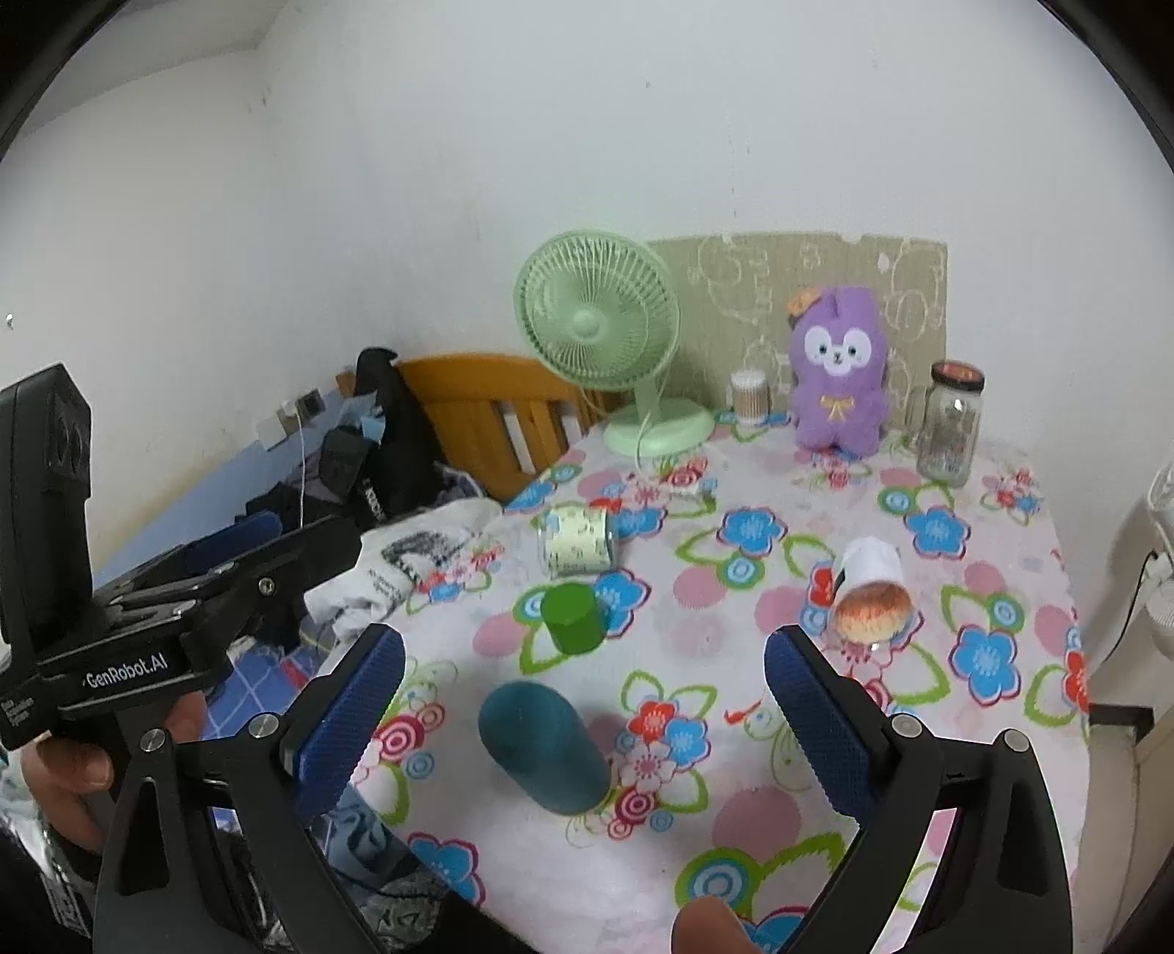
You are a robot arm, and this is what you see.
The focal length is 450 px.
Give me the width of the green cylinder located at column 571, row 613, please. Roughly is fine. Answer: Maybe 48 millimeters.
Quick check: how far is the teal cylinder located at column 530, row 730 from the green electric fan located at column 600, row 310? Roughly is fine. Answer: 447 millimeters or so.
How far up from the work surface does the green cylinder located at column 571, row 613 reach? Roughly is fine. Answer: It's 45 millimeters tall.
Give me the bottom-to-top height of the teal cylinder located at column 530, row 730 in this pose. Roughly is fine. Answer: I'd say 109 millimeters.
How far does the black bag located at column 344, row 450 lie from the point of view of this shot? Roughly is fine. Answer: Looks like 1003 millimeters.
